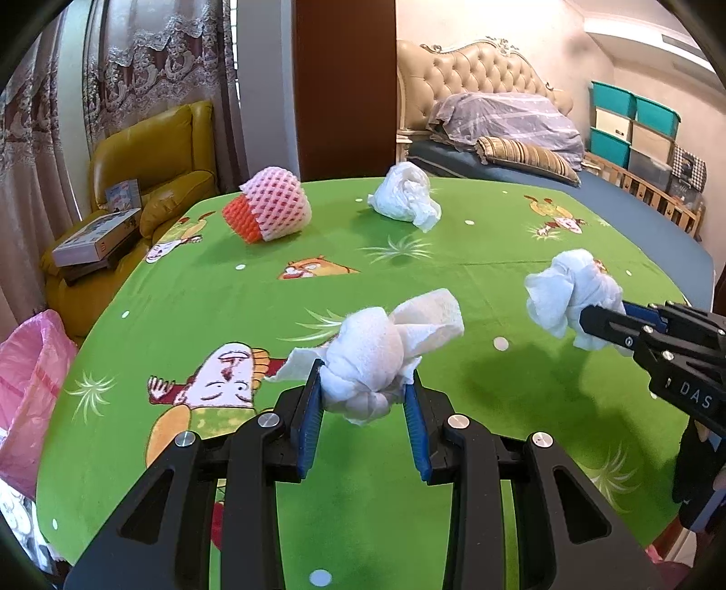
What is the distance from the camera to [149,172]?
100.8cm

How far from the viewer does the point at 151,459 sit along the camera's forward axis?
0.115 m

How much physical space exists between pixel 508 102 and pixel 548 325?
6.319 ft

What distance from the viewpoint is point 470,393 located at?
0.157 meters

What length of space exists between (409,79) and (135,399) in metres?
2.068

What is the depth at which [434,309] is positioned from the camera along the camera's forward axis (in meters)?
0.120

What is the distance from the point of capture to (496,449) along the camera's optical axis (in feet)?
0.224

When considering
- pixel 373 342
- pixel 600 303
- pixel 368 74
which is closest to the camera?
pixel 373 342

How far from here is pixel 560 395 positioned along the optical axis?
14.7 cm

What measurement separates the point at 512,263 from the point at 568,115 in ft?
10.131

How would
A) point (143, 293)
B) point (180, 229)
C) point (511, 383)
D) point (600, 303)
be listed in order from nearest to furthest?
point (600, 303), point (511, 383), point (143, 293), point (180, 229)

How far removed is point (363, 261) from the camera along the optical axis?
267mm

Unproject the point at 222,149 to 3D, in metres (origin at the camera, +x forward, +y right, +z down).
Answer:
(1.332, -0.850, -0.889)

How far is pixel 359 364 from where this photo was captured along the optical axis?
0.096 meters

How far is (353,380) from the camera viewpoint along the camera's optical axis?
97 mm

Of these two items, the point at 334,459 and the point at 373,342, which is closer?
the point at 373,342

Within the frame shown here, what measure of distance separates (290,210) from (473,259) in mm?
194

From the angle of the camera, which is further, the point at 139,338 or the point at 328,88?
the point at 328,88

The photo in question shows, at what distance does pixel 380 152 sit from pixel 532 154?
3.016ft

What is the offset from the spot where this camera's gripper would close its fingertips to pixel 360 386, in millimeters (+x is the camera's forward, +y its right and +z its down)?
(-34, -2, -4)

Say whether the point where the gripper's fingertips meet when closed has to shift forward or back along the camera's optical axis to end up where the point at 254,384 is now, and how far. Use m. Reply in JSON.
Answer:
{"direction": "forward", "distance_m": 0.035}

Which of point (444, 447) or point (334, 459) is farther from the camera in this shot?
point (334, 459)

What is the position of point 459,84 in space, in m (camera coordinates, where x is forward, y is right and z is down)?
(1.510, 0.688, -1.575)

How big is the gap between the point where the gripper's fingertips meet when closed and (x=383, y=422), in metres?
0.039

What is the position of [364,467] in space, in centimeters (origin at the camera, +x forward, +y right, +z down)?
(12.7, -0.1, 8.7)

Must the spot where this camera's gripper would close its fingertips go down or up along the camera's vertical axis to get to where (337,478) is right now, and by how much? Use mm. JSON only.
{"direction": "down", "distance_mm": 56}

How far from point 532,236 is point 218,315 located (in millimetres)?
369
